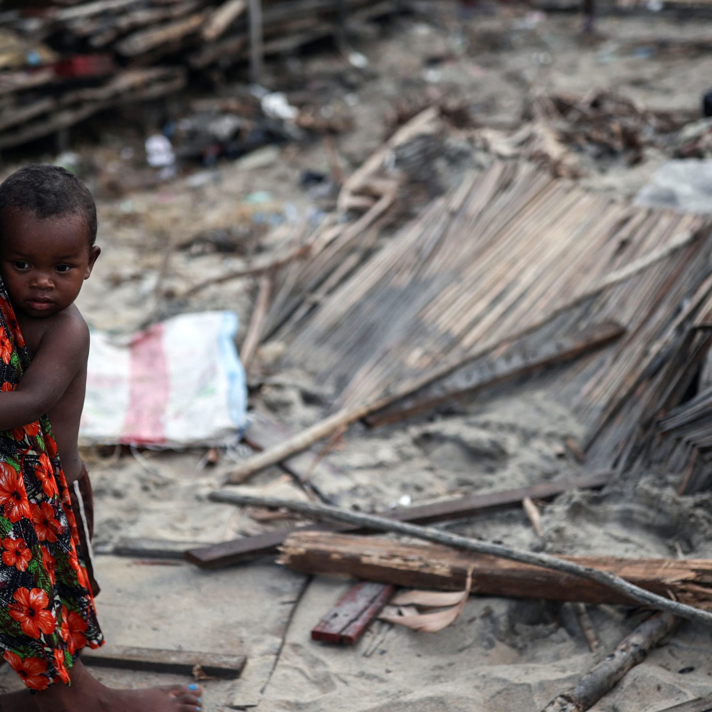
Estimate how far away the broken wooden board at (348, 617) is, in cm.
254.3
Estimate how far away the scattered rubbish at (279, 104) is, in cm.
750.4
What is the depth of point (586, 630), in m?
2.410
